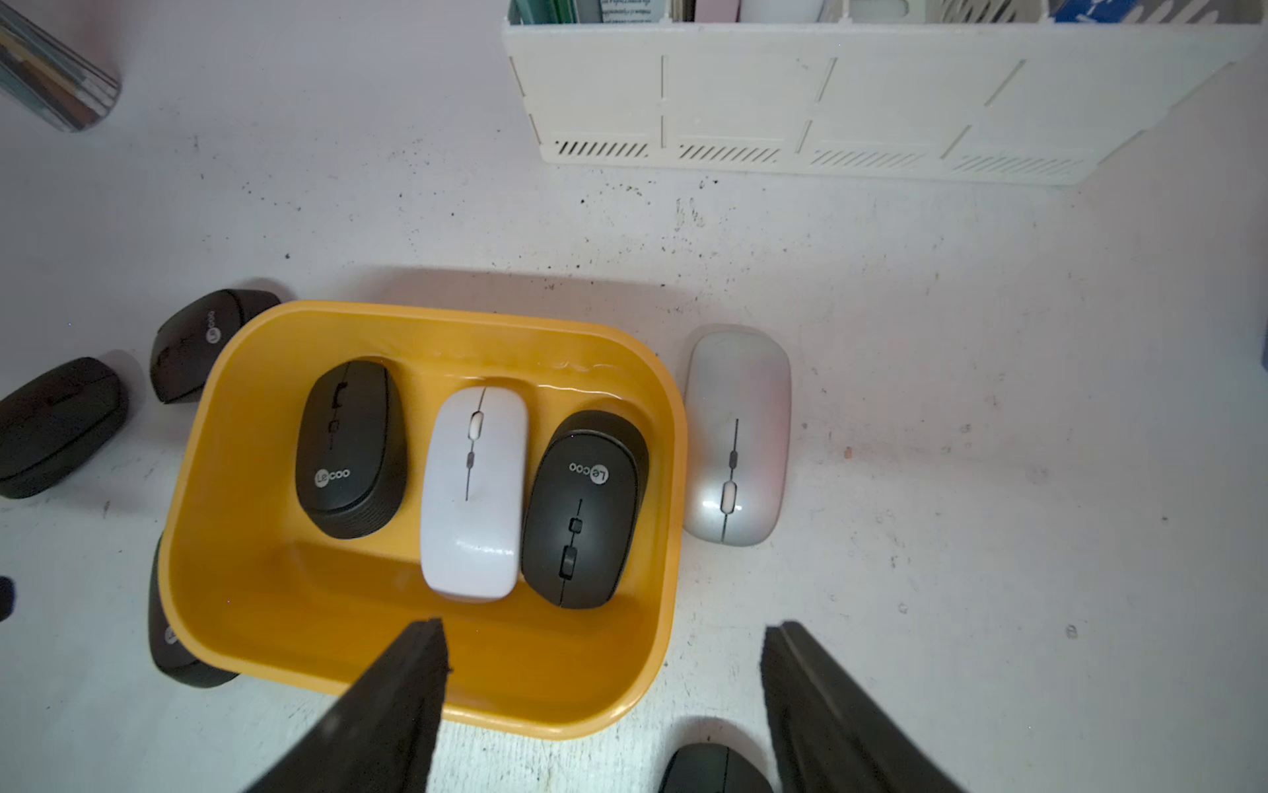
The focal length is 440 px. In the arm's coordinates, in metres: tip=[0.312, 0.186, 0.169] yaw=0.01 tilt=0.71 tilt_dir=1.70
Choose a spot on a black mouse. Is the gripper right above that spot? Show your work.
Black mouse: at (592, 472)
Where the gripper would land: (643, 567)
Offset right in the picture ~ -0.026 m
Offset up in the picture ~ 0.046 m
Picture right, in the arm's axes = (cos(yaw), sin(yaw)) = (cos(0.01), sin(0.01)) = (1.000, 0.010)
Picture up, in the arm's axes = (-sin(yaw), cos(yaw)) = (-0.010, 1.000)
Move = offset right * picture right + offset up * picture up = -0.026 * (1.000, 0.010) + 0.046 * (-0.010, 1.000) = (-0.026, 0.046) m
Target = tip + move = (0.312, 0.186) + (-0.026, 0.046) = (0.286, 0.232) m
Length of the move = sqrt((-0.026)**2 + 0.046**2) = 0.053 m
Lined up (within 0.02 m)? 0.053 >= 0.02, so no
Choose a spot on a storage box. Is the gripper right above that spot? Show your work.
Storage box: at (288, 604)
Where the gripper would land: (643, 567)
Offset right in the picture ~ -0.194 m
Offset up in the picture ~ -0.021 m
Picture right, in the arm's axes = (cos(yaw), sin(yaw)) = (cos(0.01), sin(0.01)) = (1.000, 0.010)
Picture up, in the arm's axes = (-sin(yaw), cos(yaw)) = (-0.010, 1.000)
Move = offset right * picture right + offset up * picture up = -0.194 * (1.000, 0.010) + (-0.021) * (-0.010, 1.000) = (-0.194, -0.023) m
Target = tip + move = (0.312, 0.186) + (-0.194, -0.023) = (0.118, 0.163) m
Length of the move = sqrt((-0.194)**2 + (-0.023)**2) = 0.195 m
Lined up (within 0.02 m)? 0.195 >= 0.02, so no
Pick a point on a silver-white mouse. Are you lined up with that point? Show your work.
Silver-white mouse: at (741, 373)
Where the gripper would land: (643, 567)
Offset right in the picture ~ 0.056 m
Offset up in the picture ~ 0.098 m
Picture right, in the arm's axes = (cos(yaw), sin(yaw)) = (cos(0.01), sin(0.01)) = (1.000, 0.010)
Picture up, in the arm's axes = (-sin(yaw), cos(yaw)) = (-0.010, 1.000)
Move = offset right * picture right + offset up * picture up = 0.056 * (1.000, 0.010) + 0.098 * (-0.010, 1.000) = (0.055, 0.099) m
Target = tip + move = (0.312, 0.186) + (0.055, 0.099) = (0.367, 0.285) m
Length of the move = sqrt(0.055**2 + 0.099**2) = 0.113 m
Lined up (within 0.02 m)? 0.113 >= 0.02, so no
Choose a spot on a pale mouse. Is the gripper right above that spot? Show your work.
Pale mouse: at (477, 453)
Where the gripper would land: (643, 567)
Offset right in the picture ~ -0.089 m
Offset up in the picture ~ 0.056 m
Picture right, in the arm's axes = (cos(yaw), sin(yaw)) = (cos(0.01), sin(0.01)) = (1.000, 0.010)
Picture up, in the arm's axes = (-sin(yaw), cos(yaw)) = (-0.010, 1.000)
Move = offset right * picture right + offset up * picture up = -0.089 * (1.000, 0.010) + 0.056 * (-0.010, 1.000) = (-0.090, 0.055) m
Target = tip + move = (0.312, 0.186) + (-0.090, 0.055) = (0.222, 0.241) m
Length of the move = sqrt((-0.090)**2 + 0.055**2) = 0.105 m
Lined up (within 0.02 m)? 0.105 >= 0.02, so no
